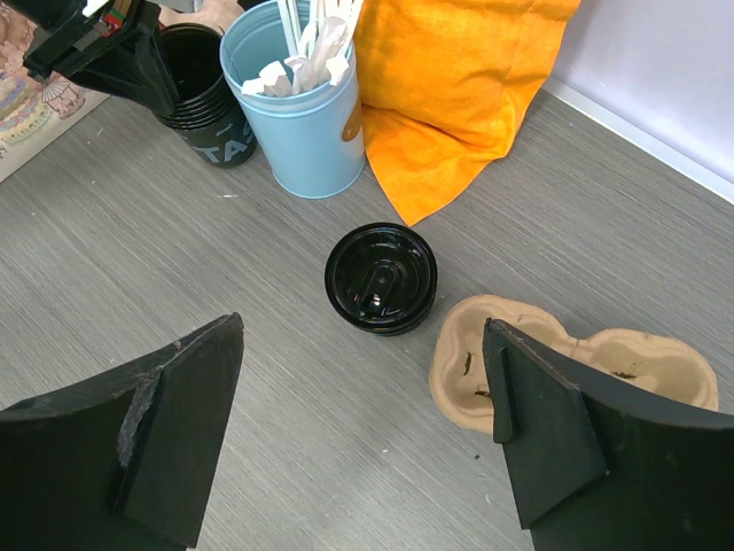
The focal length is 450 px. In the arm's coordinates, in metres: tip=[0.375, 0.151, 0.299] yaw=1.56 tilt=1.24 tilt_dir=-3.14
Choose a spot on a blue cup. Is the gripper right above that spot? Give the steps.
Blue cup: pixel (310, 137)
Going straight down, the gripper lands at: (379, 403)
Error right in the picture ≈ -0.055 m
Error up in the picture ≈ 0.211 m
Picture right, in the arm's axes = (cos(yaw), sin(yaw)) = (cos(1.56), sin(1.56)) = (0.011, 1.000)
Picture up, in the arm's axes = (-sin(yaw), cos(yaw)) = (-1.000, 0.011)
Move = error right * picture right + error up * picture up = -0.055 * (0.011, 1.000) + 0.211 * (-1.000, 0.011) = (-0.212, -0.053) m
New position = tip + move = (0.375, 0.151) + (-0.212, -0.053) = (0.163, 0.098) m
Distance to move = sqrt((-0.212)^2 + (-0.053)^2) = 0.219 m
Lined up (within 0.02 m)? 0.219 >= 0.02, so no
